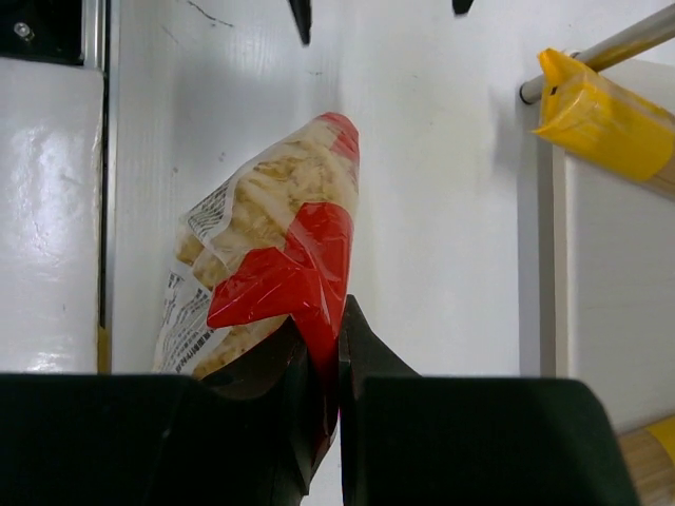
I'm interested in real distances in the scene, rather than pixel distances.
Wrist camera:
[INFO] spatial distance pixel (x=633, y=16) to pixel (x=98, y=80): 0.617 m
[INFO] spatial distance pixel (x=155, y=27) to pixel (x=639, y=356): 0.559 m
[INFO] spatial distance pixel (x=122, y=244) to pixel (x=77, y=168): 0.068 m
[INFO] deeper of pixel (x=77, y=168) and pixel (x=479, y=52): pixel (x=479, y=52)
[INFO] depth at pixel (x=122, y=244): 0.336 m
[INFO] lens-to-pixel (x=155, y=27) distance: 0.345 m
